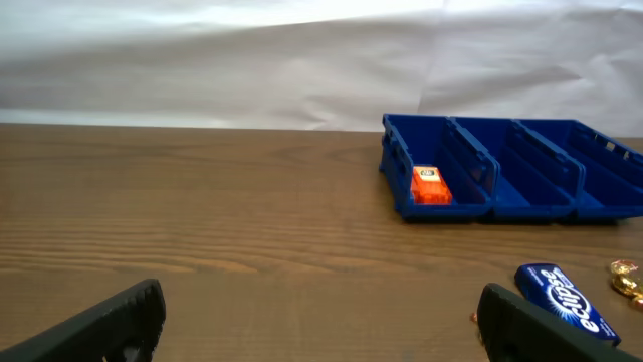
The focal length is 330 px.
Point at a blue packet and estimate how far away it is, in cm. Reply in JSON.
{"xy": [566, 301], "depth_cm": 27.1}
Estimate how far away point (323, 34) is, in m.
0.54
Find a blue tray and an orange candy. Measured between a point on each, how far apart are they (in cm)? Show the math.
Blue tray: at (531, 209), depth: about 37.8 cm
Orange candy: at (428, 186), depth: about 40.1 cm
Offset in the image plane: about 11.7 cm
Depth offset = 40.1 - 37.8 = 2.3 cm
Total distance = sqrt(offset in the image plane^2 + depth offset^2) = sqrt(11.7^2 + 2.3^2) = 11.9 cm
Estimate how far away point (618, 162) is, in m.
0.40
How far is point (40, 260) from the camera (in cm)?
32.8
